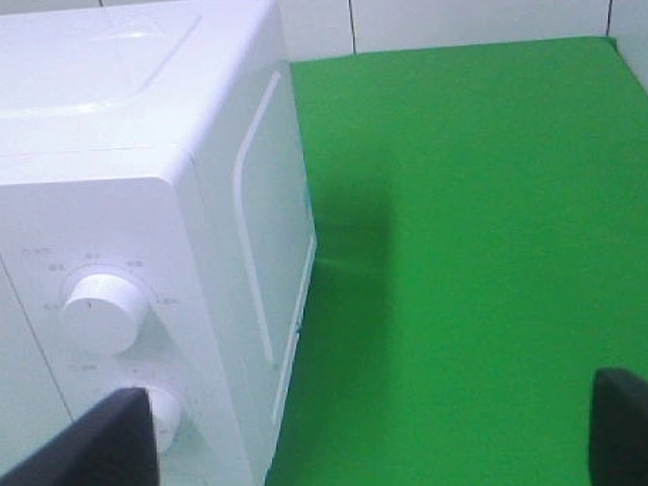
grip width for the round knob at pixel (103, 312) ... 35 millimeters
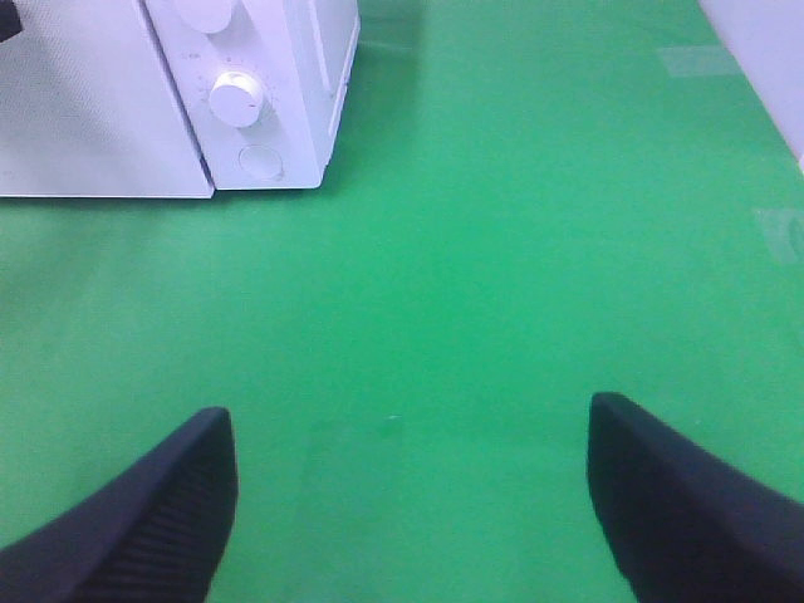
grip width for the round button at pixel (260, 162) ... 34 millimeters
